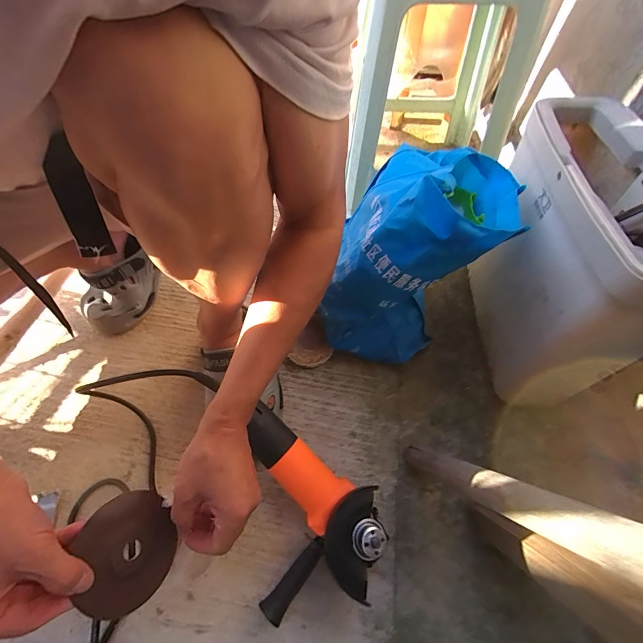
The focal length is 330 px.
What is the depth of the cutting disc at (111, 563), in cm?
30.3
